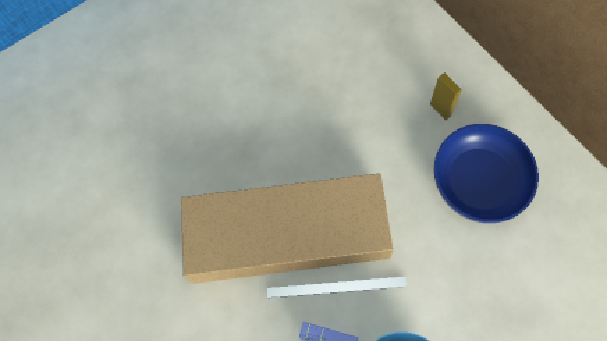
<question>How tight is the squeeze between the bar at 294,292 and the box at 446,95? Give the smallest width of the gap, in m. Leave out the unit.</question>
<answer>0.176</answer>
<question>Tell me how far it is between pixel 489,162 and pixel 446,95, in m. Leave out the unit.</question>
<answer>0.086</answer>
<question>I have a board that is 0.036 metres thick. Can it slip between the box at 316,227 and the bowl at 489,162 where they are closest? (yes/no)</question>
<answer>Yes.</answer>
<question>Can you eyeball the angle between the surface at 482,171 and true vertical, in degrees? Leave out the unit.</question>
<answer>90</answer>
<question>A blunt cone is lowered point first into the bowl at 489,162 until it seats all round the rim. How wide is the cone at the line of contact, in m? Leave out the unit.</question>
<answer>0.099</answer>
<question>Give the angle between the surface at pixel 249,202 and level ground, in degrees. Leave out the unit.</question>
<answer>0</answer>
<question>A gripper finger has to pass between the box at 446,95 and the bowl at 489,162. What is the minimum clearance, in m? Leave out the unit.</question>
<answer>0.023</answer>
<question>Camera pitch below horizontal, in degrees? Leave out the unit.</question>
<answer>71</answer>
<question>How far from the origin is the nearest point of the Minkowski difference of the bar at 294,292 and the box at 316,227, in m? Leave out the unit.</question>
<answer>0.014</answer>
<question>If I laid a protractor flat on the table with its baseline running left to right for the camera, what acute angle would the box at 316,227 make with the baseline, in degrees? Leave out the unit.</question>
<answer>6</answer>
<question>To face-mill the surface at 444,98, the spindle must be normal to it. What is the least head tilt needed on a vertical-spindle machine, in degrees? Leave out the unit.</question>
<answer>90</answer>
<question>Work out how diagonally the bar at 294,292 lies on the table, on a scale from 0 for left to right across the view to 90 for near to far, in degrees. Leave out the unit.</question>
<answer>4</answer>
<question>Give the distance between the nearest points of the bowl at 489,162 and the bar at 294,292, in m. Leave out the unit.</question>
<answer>0.081</answer>
